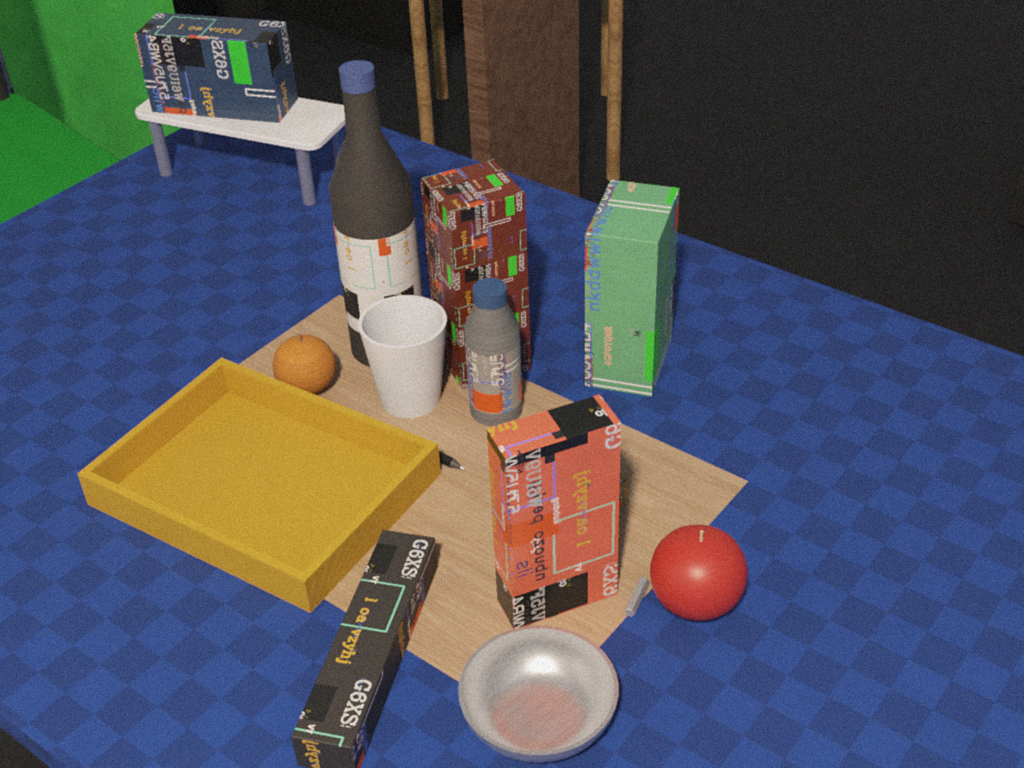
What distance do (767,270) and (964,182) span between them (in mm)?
1466

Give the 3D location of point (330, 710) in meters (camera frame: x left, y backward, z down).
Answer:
(0.129, -0.939, 0.232)

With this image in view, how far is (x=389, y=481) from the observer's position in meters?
1.169

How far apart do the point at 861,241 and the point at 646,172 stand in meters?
0.482

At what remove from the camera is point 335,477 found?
1175mm

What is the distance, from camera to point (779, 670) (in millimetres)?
997

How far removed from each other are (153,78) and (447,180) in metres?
0.524

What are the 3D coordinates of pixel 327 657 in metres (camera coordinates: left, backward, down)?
(0.136, -0.976, 0.202)

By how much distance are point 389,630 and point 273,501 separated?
0.214 metres

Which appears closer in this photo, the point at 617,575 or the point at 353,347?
the point at 617,575

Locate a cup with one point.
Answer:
(407,366)

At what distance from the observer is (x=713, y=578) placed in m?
0.994

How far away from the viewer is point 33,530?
1.141 m

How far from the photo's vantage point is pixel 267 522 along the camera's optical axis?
1134 mm

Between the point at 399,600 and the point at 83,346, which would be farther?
the point at 83,346

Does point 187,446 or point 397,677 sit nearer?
point 397,677

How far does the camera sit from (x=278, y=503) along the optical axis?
1152mm

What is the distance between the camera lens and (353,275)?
48.65 inches
